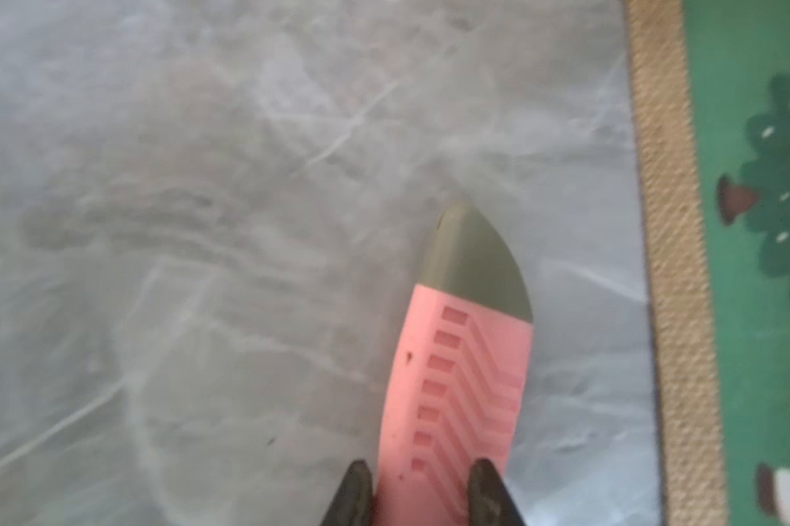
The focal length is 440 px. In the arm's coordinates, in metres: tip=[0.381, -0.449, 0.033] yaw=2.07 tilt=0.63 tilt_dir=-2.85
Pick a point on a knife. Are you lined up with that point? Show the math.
Knife: pixel (462, 368)
Where the gripper would land if it went straight down: (417, 487)
Gap right in the image ≈ 0.009 m
Gap up in the image ≈ 0.025 m
Image right, in the arm's axes = (cos(yaw), sin(yaw)) = (cos(2.07), sin(2.07)) = (-0.479, 0.878)
Image up, in the arm's axes = (-sin(yaw), cos(yaw)) = (-0.878, -0.479)
Move = gap right × image right + gap up × image up = 0.009 × (-0.479, 0.878) + 0.025 × (-0.878, -0.479) = (-0.026, -0.004) m
Goal = tip + move = (0.381, -0.449) + (-0.026, -0.004) = (0.355, -0.453) m
Distance to move = √((-0.026)² + (-0.004)²) = 0.026 m
Lined up (within 0.02 m)? 0.026 ≥ 0.02, so no
